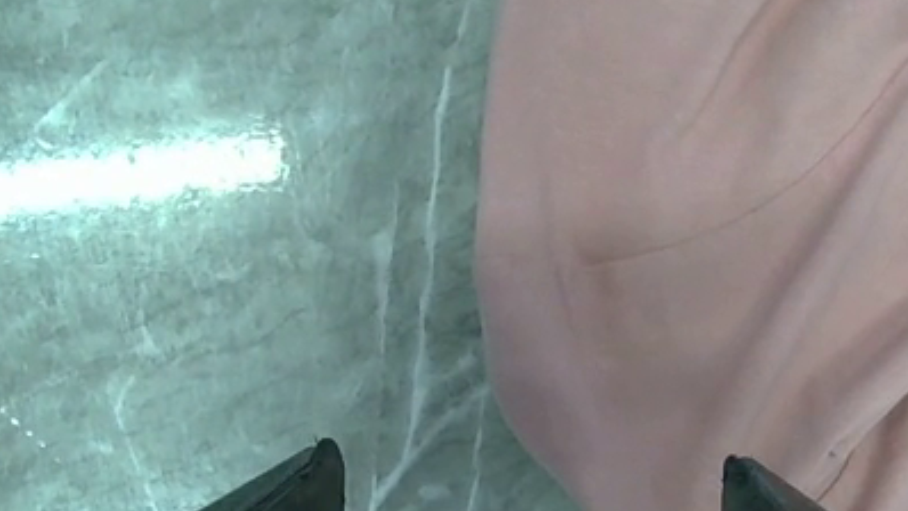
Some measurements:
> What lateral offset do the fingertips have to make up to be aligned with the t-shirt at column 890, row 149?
Around 10.3 cm to the right.
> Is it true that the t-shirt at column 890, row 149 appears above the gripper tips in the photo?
Yes.
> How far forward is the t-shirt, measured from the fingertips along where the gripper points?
Estimated 14.3 cm.
